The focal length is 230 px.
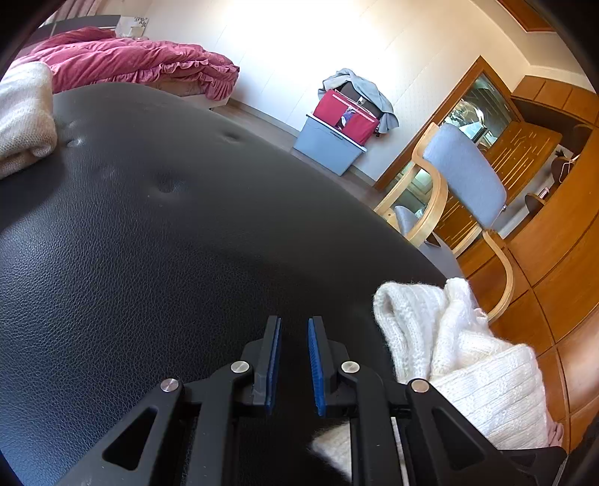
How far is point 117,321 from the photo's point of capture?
3.40 inches

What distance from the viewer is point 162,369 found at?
0.283ft

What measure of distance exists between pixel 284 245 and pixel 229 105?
2430mm

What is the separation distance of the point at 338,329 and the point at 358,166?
2.373 meters

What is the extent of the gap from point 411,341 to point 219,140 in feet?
0.911

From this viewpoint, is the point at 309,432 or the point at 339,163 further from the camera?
the point at 339,163

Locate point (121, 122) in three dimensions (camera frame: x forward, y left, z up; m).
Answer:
(0.164, 0.193, 0.154)

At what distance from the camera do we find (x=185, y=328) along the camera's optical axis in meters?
0.105

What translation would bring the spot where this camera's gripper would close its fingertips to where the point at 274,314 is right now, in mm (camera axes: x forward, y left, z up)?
(4, 12, 2)

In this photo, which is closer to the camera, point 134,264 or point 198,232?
point 134,264

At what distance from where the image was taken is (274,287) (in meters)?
0.147

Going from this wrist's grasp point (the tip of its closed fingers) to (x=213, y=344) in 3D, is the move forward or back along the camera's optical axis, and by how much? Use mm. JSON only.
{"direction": "back", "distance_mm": 23}

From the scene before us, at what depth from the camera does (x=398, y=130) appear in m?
1.845

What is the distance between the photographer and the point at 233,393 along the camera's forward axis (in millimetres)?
64

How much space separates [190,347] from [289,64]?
2462 mm

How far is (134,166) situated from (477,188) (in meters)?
1.031

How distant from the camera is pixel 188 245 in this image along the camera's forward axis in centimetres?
13.3

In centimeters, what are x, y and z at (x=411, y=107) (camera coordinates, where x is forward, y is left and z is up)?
(165.4, -113.6, 148.9)

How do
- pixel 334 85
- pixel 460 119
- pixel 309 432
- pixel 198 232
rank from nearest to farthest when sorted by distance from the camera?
pixel 309 432 < pixel 198 232 < pixel 334 85 < pixel 460 119

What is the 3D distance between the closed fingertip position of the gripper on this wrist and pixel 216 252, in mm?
64

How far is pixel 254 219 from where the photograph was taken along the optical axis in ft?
0.577

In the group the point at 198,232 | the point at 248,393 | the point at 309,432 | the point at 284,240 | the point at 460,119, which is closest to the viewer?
the point at 248,393

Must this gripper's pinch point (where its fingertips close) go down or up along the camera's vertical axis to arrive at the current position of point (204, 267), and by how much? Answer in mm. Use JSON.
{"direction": "up", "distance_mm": 31}

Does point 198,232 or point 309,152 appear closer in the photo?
point 198,232

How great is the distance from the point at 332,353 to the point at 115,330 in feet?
0.340

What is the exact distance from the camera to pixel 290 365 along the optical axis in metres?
0.120

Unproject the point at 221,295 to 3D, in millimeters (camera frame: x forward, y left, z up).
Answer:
(126, 42, -20)
